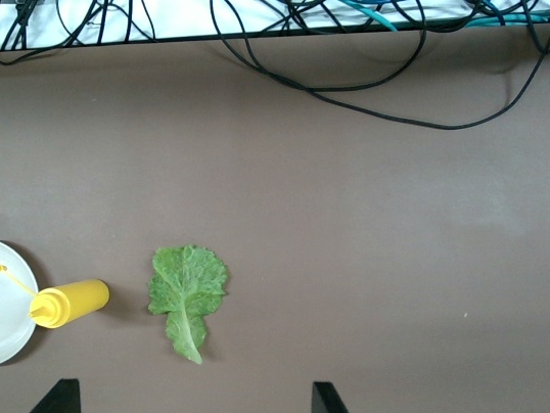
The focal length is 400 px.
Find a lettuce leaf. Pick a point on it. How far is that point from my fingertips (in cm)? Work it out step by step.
Where the fingertips would meet: at (199, 391), depth ~ 16.4 cm
Lettuce leaf: at (188, 296), depth ~ 57.4 cm
Ahead = object depth - fingertip depth = 57.4 - 16.4 = 41.0 cm
Right of the fingertips ~ -4.3 cm
Down from the fingertips ~ 1.2 cm
Straight-line distance = sqrt(ahead**2 + right**2 + down**2) = sqrt(41.0**2 + (-4.3)**2 + 1.2**2) = 41.2 cm
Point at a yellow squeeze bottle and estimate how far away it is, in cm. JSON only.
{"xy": [70, 303], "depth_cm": 47.2}
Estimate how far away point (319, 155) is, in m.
0.58
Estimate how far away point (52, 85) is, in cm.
60.9
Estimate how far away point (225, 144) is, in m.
0.59
